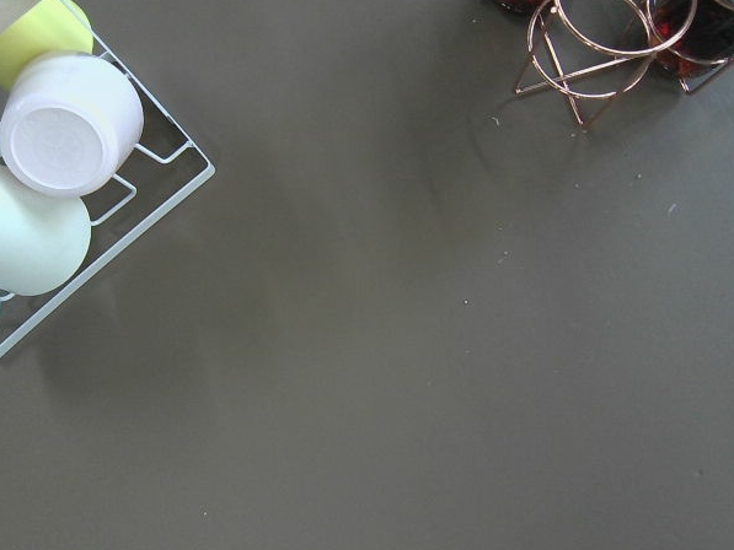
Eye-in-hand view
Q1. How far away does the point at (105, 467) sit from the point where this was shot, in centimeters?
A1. about 42.2 cm

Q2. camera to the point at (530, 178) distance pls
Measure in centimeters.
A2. about 44.9 cm

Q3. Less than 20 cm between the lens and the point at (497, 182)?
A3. no

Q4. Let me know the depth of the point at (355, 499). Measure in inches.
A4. about 16.2 in

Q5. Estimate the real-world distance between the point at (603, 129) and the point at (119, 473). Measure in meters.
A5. about 0.455 m

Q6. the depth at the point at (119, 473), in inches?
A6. about 16.6 in

